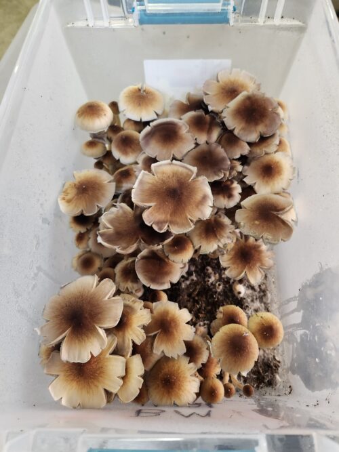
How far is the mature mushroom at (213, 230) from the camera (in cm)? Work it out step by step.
Edge pixels: (192, 243), (232, 225)
Physical span ≈ 4.4 cm
Span in the image = √((232 - 192)² + (243 - 225)²) = 44 px
Focal length ≈ 300 px
Depth = focal length · physical span / span in the image = 300 · 4.4 / 44 = 30.0 cm
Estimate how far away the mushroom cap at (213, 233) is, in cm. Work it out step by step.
Edge pixels: (192, 243), (232, 225)
Physical span ≈ 4.4 cm
Span in the image = √((232 - 192)² + (243 - 225)²) = 44 px
Depth = focal length · physical span / span in the image = 300 · 4.4 / 44 = 30.0 cm
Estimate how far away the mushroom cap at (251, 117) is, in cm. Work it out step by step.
Edge pixels: (222, 116), (281, 117)
Physical span ≈ 6.3 cm
Span in the image = √((281 - 222)² + (117 - 116)²) = 59 px
Depth = focal length · physical span / span in the image = 300 · 6.3 / 59 = 32.0 cm
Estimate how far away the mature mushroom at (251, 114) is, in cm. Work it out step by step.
Edge pixels: (222, 117), (280, 117)
Physical span ≈ 6.2 cm
Span in the image = 280 - 222 = 58 px
Depth = focal length · physical span / span in the image = 300 · 6.2 / 58 = 32.1 cm
